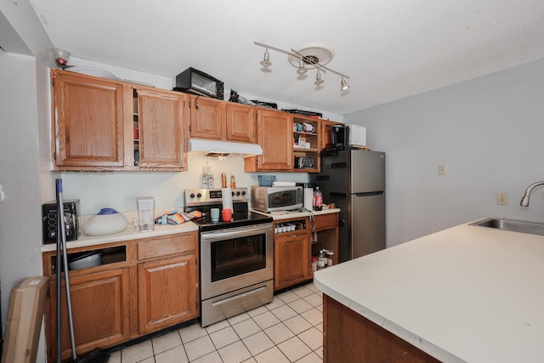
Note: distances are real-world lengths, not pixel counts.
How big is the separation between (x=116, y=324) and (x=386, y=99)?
3677 mm

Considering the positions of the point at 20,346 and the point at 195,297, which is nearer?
the point at 20,346

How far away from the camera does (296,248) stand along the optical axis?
254 cm

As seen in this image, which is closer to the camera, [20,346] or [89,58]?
[20,346]

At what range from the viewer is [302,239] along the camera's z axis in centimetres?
257

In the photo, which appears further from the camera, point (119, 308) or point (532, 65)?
point (532, 65)

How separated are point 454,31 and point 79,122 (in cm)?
283

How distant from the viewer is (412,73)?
224cm

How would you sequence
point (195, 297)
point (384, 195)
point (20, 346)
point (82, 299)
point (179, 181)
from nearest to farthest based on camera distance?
point (20, 346) → point (82, 299) → point (195, 297) → point (179, 181) → point (384, 195)

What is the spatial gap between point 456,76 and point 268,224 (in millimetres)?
2471

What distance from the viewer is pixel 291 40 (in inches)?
65.4

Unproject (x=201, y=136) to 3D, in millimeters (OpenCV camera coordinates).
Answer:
(-696, -442, 2199)

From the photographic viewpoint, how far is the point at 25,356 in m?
1.20

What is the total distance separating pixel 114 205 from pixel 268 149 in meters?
1.63

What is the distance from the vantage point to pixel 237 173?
2744 millimetres

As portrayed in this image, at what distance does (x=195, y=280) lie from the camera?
6.31ft

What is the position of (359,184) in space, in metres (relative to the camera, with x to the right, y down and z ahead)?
(1.09, 0.04, 2.80)

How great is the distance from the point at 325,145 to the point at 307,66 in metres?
1.32

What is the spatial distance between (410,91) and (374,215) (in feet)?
5.26

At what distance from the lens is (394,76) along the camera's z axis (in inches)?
91.0

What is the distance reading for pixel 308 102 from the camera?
123 inches

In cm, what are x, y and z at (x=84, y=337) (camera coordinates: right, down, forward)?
(-131, 109, 157)

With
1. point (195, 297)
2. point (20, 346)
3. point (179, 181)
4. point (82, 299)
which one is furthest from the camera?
point (179, 181)
